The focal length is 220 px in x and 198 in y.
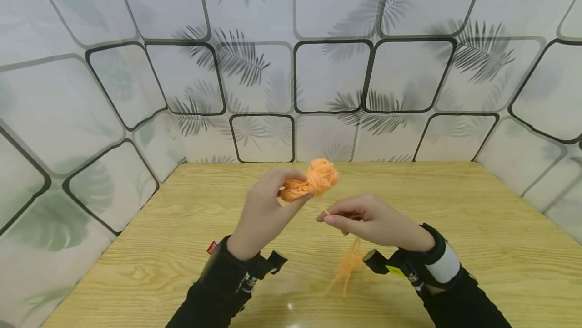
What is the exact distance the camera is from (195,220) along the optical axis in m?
0.536

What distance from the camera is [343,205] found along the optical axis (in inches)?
11.01

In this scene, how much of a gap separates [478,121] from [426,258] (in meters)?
0.596

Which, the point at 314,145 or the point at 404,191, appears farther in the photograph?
the point at 314,145

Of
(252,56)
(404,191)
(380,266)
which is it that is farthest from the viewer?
(404,191)

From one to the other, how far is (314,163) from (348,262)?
20.2 centimetres

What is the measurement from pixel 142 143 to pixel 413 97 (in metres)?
0.743

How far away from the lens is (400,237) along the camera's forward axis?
25.5 cm

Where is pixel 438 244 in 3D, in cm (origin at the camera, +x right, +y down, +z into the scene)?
(17.1, 10.4, 25.2)

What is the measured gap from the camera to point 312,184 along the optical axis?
0.299 meters

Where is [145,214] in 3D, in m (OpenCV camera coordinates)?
(-0.367, 0.143, 0.554)

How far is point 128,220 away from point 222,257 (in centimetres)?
41.5

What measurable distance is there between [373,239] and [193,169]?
62.2 centimetres

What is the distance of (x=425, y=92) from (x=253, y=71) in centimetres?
46.1

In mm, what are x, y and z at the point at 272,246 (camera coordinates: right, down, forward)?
(-38, 201, 477)

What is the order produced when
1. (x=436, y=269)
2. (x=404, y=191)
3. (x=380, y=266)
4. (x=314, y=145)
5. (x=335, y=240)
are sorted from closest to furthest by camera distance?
(x=436, y=269), (x=380, y=266), (x=335, y=240), (x=404, y=191), (x=314, y=145)

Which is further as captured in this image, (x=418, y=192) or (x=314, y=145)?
(x=314, y=145)

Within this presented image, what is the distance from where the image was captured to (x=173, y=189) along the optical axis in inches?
25.08

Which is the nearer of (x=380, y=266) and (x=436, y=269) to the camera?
(x=436, y=269)

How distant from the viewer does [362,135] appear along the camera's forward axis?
672 mm

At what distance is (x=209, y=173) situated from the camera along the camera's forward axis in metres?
0.700

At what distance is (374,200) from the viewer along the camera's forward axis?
0.876ft

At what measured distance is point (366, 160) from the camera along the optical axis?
0.721m
